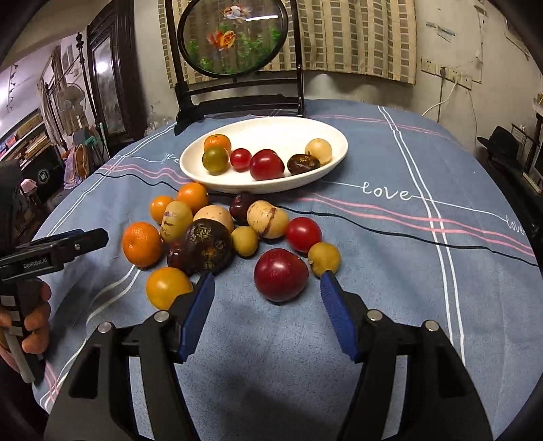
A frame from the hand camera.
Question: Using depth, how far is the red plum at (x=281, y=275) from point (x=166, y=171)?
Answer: Roughly 278 mm

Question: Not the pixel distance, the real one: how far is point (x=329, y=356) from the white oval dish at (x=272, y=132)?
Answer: Roughly 370 mm

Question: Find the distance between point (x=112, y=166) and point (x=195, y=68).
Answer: Roughly 341 mm

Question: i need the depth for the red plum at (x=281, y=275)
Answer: Roughly 139 mm

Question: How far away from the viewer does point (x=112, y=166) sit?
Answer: Roughly 388 mm

